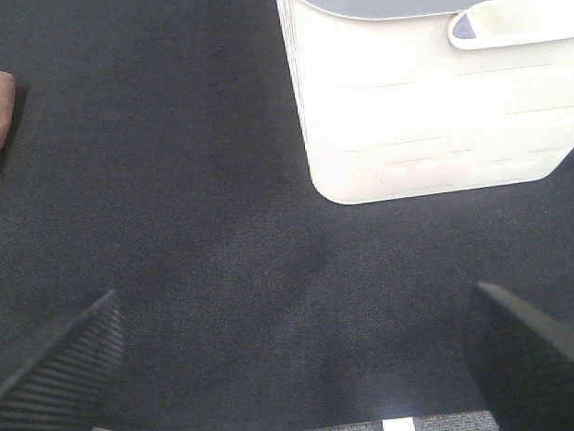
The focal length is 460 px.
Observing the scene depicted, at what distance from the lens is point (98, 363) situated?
0.316ft

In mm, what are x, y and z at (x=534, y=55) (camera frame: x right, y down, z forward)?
(133, -86, 247)

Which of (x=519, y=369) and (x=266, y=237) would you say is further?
(x=266, y=237)

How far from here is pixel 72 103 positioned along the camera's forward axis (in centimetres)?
47.5

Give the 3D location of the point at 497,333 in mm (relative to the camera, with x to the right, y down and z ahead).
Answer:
(43, 24, 97)

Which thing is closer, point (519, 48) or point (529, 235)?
point (519, 48)

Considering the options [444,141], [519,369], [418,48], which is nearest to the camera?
[519,369]

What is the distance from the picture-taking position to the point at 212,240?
380 mm

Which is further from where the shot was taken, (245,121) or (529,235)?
(245,121)

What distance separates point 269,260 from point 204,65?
25.5cm

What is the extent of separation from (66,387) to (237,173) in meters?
0.340

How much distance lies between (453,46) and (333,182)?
146mm

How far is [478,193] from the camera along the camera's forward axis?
384 millimetres

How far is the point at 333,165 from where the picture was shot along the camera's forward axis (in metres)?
0.336

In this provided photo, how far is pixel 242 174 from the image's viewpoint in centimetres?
41.7

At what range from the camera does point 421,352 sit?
32.1cm

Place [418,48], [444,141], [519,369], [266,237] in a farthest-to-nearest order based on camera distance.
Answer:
[266,237] → [444,141] → [418,48] → [519,369]

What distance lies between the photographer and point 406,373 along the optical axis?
31.4 cm

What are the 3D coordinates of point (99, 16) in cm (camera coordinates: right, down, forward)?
(-22.6, -24.0, 55.6)

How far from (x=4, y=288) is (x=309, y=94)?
0.277 m

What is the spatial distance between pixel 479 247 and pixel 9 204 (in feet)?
1.291

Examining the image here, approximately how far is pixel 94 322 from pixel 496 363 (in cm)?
8.3

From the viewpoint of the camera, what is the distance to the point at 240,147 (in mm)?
435
